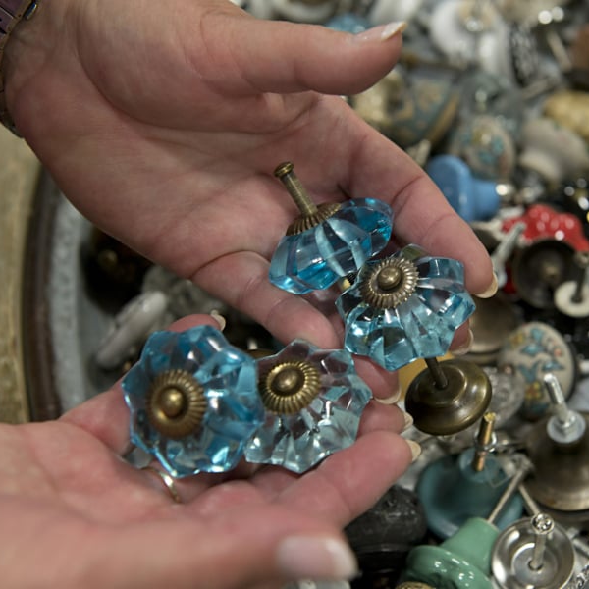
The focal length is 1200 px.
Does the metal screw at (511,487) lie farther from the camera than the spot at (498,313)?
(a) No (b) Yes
(a) No
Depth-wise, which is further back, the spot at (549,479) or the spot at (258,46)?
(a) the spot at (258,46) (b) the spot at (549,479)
(b) the spot at (549,479)
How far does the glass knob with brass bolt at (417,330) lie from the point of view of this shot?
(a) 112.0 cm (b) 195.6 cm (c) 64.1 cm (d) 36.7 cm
(d) 36.7 cm
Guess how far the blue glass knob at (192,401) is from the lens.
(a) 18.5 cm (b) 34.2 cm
(b) 34.2 cm
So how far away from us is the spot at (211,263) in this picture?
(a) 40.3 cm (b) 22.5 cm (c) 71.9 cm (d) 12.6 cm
(a) 40.3 cm
